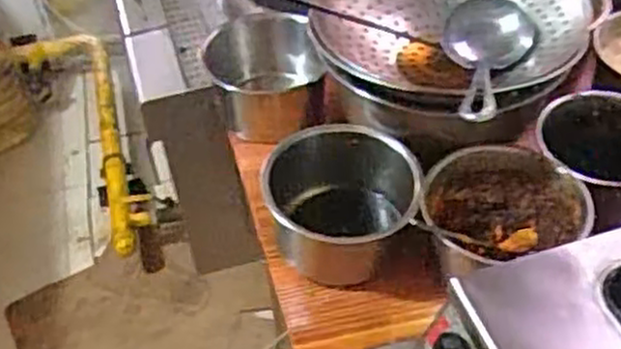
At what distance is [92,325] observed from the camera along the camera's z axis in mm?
1828

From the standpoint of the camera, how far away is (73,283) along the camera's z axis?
1.832 m

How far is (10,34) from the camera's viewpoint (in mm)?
2097

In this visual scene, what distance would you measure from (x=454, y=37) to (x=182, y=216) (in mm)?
1001

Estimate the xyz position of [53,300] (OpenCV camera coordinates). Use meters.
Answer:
(-0.612, 0.301, 1.853)

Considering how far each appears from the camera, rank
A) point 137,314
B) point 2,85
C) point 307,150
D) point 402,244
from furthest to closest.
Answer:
1. point 2,85
2. point 137,314
3. point 307,150
4. point 402,244

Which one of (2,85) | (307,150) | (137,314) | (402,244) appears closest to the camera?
(402,244)

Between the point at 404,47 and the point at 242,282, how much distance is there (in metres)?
0.975

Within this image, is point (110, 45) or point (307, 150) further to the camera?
point (110, 45)

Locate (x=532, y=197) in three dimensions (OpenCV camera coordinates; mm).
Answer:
(217, 23, 747)

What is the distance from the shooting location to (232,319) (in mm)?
1735

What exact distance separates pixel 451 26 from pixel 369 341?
360mm

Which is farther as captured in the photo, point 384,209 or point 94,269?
point 94,269

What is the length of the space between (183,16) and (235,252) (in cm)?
64.6

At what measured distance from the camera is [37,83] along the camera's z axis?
2.151 m

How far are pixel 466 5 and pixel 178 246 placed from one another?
3.500 feet

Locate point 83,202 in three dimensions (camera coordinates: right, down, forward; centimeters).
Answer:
(-59.3, 7.5, 203.8)

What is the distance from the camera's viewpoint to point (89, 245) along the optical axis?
1.923 m

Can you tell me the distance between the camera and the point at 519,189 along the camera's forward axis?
2.455 feet

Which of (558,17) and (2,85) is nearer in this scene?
(558,17)

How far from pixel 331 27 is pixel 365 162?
0.148m

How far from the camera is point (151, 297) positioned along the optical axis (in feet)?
5.896

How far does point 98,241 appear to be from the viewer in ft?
6.200
